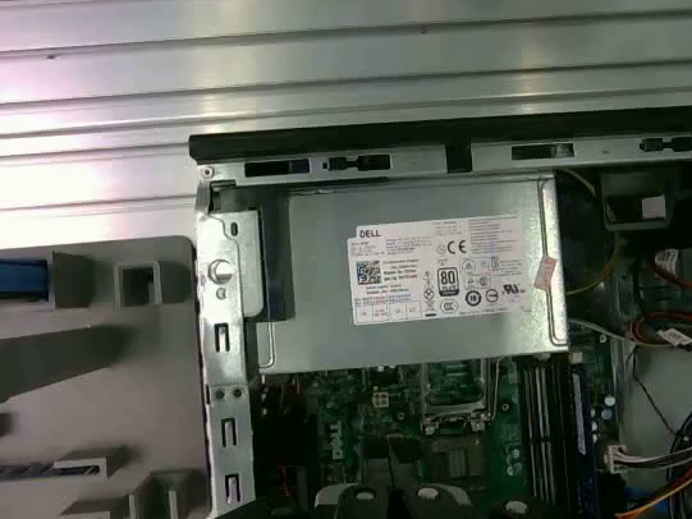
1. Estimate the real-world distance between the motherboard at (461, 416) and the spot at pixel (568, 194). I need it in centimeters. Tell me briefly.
Roughly 17.7 cm.
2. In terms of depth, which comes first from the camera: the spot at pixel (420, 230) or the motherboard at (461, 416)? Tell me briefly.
The closer one is the spot at pixel (420, 230).
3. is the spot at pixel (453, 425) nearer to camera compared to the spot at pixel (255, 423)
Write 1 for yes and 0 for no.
0
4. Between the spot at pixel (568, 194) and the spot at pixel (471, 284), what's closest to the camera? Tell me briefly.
It's the spot at pixel (471, 284).
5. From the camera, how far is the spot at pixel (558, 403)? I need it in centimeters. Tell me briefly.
Close to 35.0 cm.
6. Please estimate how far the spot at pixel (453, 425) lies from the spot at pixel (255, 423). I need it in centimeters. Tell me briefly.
Just about 19.1 cm.
